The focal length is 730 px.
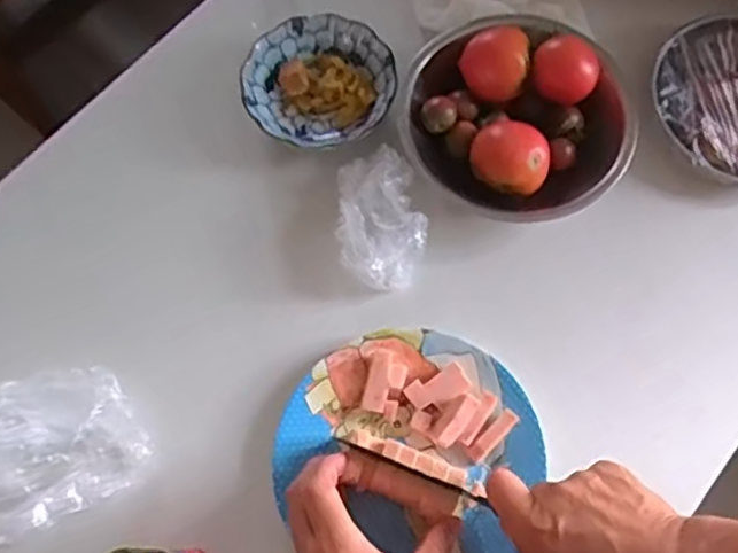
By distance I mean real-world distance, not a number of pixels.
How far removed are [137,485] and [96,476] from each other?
0.107ft

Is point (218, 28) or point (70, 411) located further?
point (218, 28)

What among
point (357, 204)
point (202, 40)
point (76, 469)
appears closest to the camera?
point (76, 469)

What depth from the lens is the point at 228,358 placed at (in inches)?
22.69

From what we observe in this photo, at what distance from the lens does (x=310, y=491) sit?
0.459m

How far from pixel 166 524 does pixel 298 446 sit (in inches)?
4.18

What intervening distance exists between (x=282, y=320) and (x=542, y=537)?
10.16 inches

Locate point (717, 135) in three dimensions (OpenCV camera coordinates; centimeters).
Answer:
(28.5, -11.5, 58.6)

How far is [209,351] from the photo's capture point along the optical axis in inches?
22.83

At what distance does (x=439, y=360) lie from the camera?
55.1 centimetres

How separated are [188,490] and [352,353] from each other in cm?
15.3

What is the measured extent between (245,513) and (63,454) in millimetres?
130

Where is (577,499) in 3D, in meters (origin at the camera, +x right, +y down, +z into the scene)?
(0.126, 0.135, 0.437)

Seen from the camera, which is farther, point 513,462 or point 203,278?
point 203,278

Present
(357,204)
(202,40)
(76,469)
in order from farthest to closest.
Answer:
(202,40) > (357,204) > (76,469)

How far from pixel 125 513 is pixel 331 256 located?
0.241m

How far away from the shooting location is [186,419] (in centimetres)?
55.3

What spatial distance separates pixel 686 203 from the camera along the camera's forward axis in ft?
1.922

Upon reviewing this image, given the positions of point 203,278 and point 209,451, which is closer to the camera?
point 209,451

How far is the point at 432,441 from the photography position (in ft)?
1.740

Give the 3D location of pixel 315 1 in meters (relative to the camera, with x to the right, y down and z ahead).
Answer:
(-0.051, -0.263, 0.704)

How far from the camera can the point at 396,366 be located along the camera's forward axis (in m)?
0.545

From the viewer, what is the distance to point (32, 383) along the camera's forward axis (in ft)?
1.781
